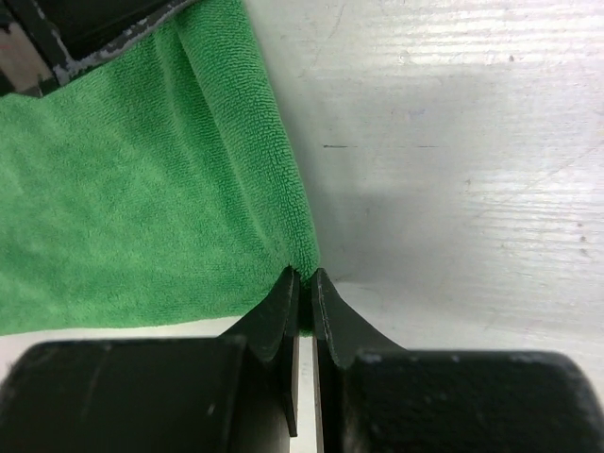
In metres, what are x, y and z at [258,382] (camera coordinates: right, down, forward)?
(-0.006, 0.019, 0.047)

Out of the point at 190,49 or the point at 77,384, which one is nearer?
the point at 77,384

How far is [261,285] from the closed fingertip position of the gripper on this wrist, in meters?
0.027

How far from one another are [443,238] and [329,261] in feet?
0.165

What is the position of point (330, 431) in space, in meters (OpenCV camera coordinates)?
(0.004, 0.035, 0.065)

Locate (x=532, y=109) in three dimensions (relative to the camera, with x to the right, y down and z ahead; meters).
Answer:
(0.076, -0.042, 0.125)

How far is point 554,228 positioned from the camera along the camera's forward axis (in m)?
0.136

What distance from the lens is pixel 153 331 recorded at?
0.704 feet

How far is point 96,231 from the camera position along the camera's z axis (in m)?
0.191

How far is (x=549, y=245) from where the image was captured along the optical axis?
5.45 inches

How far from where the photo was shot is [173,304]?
19.0 centimetres

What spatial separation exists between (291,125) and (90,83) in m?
0.091

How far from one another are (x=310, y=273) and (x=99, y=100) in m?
0.120

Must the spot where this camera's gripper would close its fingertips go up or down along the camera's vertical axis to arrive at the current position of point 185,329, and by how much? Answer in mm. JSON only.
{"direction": "down", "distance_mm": 37}

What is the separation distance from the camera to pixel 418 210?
0.490 feet

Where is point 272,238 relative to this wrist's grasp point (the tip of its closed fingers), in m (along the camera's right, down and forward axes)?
(-0.013, -0.016, -0.005)

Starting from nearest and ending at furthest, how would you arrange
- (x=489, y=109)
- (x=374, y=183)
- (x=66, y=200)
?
(x=489, y=109) → (x=374, y=183) → (x=66, y=200)

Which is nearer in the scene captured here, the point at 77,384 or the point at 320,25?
the point at 77,384

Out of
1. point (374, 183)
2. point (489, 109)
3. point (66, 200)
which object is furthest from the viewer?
point (66, 200)

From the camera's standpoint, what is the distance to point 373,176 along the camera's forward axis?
15.0 cm

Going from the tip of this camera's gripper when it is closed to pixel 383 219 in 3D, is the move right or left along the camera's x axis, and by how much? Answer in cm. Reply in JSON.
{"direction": "right", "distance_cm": 3.2}

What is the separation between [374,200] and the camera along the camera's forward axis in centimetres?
15.4

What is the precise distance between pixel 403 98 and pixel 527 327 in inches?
4.16

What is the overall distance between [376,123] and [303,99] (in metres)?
0.031

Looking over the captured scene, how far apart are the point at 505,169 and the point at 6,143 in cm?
23.5

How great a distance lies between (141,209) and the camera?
17.6 centimetres

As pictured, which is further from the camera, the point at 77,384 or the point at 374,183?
the point at 374,183
